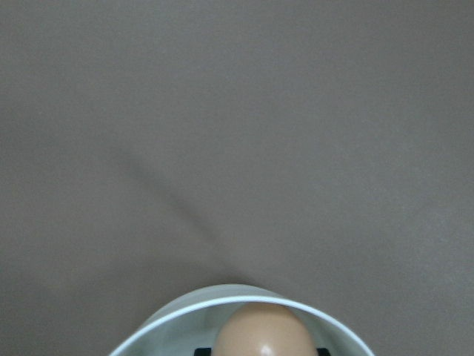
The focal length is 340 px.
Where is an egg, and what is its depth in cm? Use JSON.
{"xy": [263, 334], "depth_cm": 13.2}
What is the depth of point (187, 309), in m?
0.108
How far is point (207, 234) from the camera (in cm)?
15.7
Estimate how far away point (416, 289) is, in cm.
17.4
